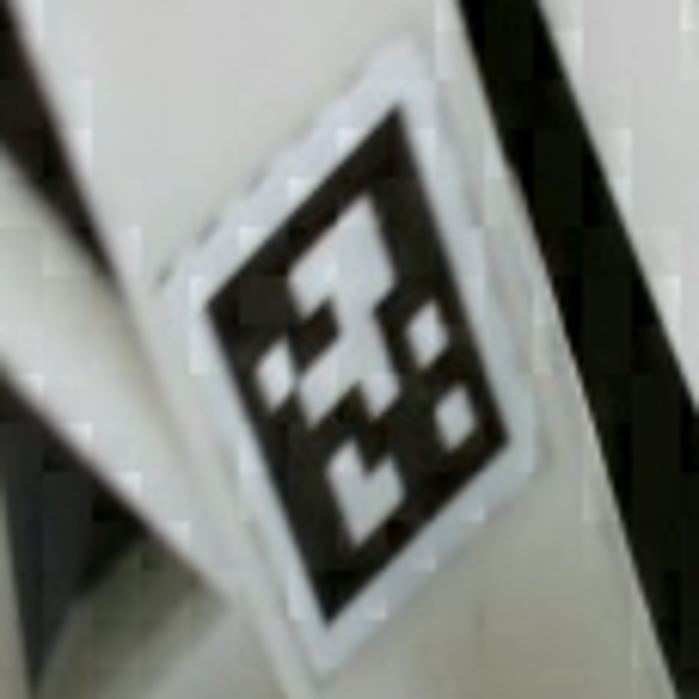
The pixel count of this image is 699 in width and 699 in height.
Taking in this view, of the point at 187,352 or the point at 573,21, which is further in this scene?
the point at 573,21

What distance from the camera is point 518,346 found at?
92 millimetres

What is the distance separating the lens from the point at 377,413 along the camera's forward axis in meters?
0.095

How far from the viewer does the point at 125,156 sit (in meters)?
0.095

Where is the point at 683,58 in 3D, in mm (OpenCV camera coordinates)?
(52, -26, 147)

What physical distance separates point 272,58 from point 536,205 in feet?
0.295

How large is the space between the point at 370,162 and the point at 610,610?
0.115 ft

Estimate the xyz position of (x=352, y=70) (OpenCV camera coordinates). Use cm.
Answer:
(0.0, -1.4, 9.1)

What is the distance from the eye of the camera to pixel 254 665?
0.109 metres

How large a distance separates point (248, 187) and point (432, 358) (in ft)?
0.063

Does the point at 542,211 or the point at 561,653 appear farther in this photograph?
the point at 542,211

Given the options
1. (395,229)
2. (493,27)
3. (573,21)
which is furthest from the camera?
(493,27)

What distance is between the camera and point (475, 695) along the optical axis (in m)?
0.097

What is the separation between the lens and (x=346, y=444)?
0.095 m

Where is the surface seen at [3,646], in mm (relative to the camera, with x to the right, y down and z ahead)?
(-39, 19, 116)

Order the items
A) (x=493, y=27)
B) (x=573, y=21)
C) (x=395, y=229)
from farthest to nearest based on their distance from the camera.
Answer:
(x=493, y=27), (x=573, y=21), (x=395, y=229)

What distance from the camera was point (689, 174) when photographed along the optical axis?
149 millimetres

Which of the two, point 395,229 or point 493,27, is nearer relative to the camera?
point 395,229

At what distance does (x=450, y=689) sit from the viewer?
0.098 m

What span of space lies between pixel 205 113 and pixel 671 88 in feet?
0.275

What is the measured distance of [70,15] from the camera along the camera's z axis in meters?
0.094

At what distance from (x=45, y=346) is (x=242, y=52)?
0.029m

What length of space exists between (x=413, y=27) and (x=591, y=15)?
0.218 ft
